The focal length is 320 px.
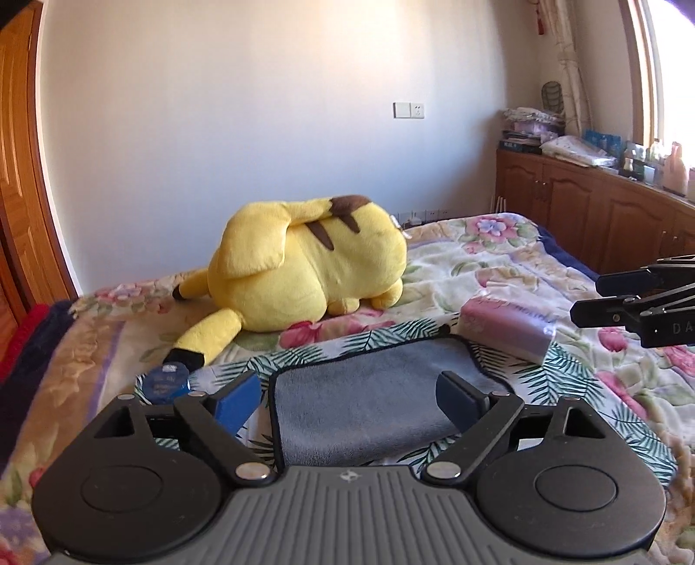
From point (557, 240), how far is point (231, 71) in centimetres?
176.6

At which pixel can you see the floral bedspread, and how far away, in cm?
(500, 261), 78.4 cm

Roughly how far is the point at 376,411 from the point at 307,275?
28.1 cm

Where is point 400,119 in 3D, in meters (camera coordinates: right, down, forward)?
(0.249, -0.916, 1.440)

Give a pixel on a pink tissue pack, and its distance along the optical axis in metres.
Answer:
(508, 324), 0.439 metres

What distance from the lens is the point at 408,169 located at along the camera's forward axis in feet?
5.190

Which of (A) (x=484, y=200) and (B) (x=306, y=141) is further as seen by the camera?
(A) (x=484, y=200)

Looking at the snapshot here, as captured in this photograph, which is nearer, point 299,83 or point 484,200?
point 299,83

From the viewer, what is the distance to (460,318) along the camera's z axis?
0.490 meters

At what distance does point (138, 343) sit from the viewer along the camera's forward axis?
0.526m

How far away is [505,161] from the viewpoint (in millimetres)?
1601

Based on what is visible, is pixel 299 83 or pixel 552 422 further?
pixel 299 83

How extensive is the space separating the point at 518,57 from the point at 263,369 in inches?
85.07

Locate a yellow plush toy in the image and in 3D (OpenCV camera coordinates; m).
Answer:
(304, 261), at (-0.081, -0.070, 0.563)

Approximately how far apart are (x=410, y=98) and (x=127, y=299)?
152.4 cm

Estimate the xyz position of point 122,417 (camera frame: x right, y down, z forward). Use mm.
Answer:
(-70, 36, 76)

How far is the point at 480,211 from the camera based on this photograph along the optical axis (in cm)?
179.9

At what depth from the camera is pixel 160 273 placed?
4.835ft

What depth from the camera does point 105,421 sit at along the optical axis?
70mm

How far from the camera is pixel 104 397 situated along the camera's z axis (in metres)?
0.395
